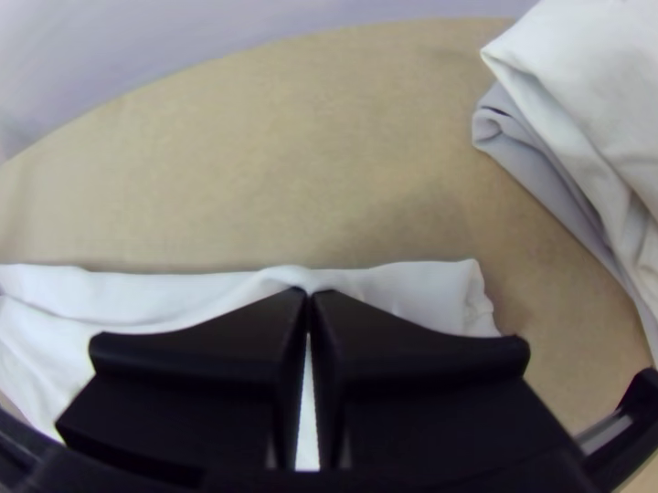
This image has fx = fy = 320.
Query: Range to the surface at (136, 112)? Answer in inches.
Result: roughly 8.8 in
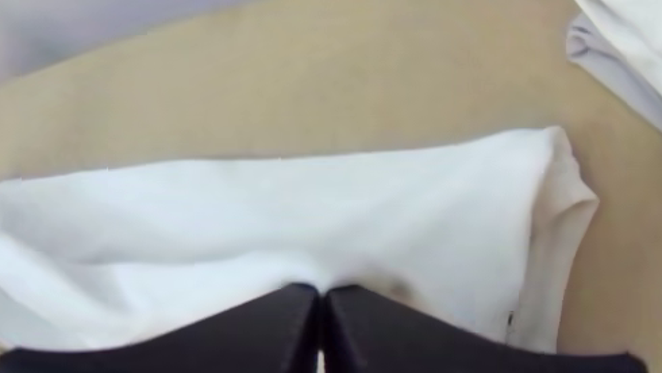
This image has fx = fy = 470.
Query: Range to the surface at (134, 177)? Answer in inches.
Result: roughly 15.6 in
